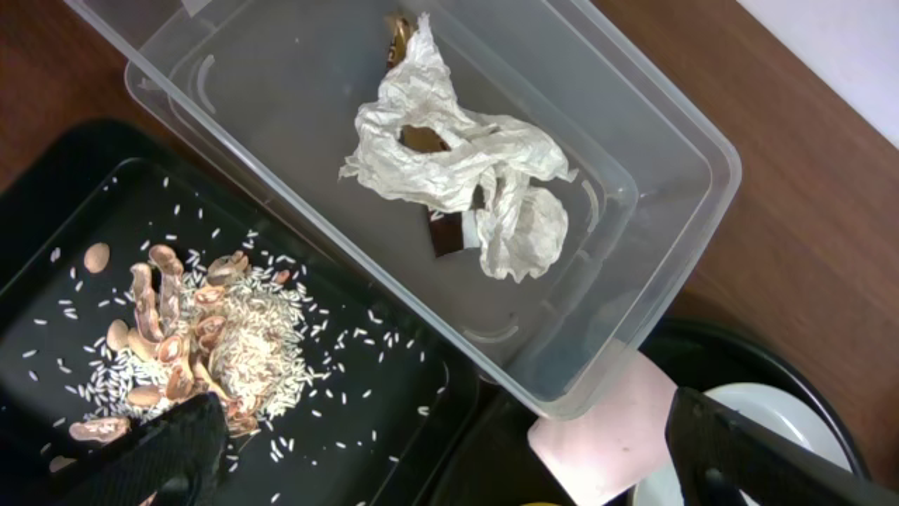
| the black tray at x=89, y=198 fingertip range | 28.8 cm. |
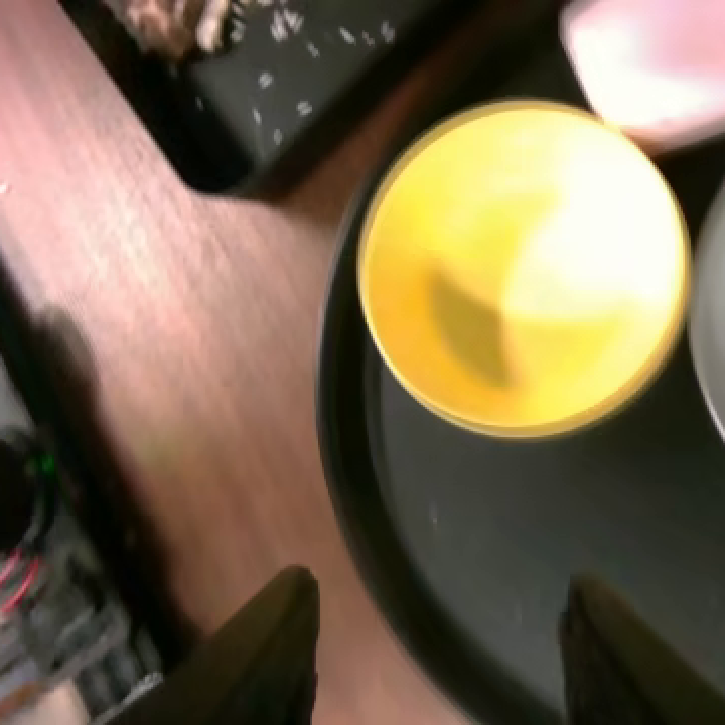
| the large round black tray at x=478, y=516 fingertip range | 20.0 cm. |
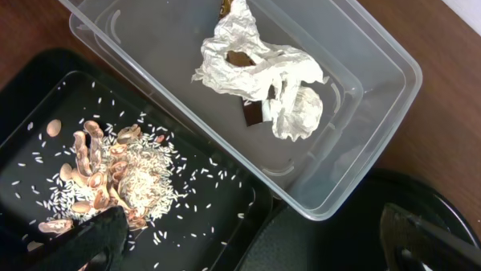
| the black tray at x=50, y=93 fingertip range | 28.7 cm. |
